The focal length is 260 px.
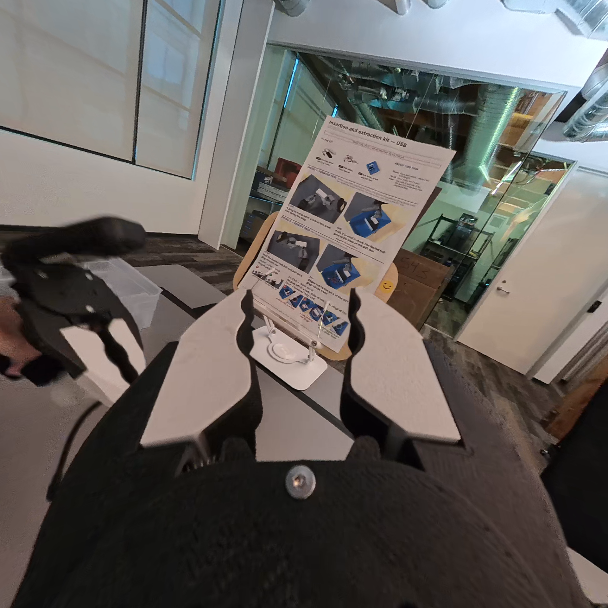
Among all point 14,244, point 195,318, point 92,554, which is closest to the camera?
point 92,554

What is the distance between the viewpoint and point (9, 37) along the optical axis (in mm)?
1726

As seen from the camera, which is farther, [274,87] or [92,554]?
[274,87]

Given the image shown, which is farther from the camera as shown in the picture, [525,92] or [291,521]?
[525,92]

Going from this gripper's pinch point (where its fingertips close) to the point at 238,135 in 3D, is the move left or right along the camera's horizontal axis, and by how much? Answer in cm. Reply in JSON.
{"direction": "left", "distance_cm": 77.7}

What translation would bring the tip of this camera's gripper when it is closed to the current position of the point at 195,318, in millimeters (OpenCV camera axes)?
(-292, 45, 545)

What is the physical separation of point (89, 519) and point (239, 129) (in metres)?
3.733

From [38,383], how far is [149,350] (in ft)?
1.084

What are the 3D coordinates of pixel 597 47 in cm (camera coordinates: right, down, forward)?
(199.3, -174.3, 173.1)

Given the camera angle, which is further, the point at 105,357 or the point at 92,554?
the point at 105,357

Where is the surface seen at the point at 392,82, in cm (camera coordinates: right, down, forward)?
(110.3, -274.7, 316.8)

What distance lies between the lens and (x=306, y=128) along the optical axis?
15.098ft

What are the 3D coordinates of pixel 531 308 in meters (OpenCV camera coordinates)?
(2.890, 0.058, 3.240)

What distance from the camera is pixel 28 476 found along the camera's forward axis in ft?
0.976

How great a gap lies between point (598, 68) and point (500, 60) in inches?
36.62

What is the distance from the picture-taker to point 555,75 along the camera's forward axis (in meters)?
1.846

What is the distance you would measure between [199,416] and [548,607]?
71mm

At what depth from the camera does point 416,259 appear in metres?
2.593

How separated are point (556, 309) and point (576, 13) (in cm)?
278.4

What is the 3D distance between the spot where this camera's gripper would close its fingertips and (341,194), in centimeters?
46.4

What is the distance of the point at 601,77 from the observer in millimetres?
2104

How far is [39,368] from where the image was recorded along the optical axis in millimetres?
216

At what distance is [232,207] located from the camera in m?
3.628

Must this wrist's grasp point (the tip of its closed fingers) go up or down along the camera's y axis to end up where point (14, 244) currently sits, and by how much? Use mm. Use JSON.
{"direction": "up", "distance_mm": 43}

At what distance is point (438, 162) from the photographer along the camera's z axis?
0.470m

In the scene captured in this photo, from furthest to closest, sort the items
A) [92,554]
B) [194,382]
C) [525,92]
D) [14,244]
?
1. [525,92]
2. [14,244]
3. [194,382]
4. [92,554]

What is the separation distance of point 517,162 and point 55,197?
605.7 centimetres
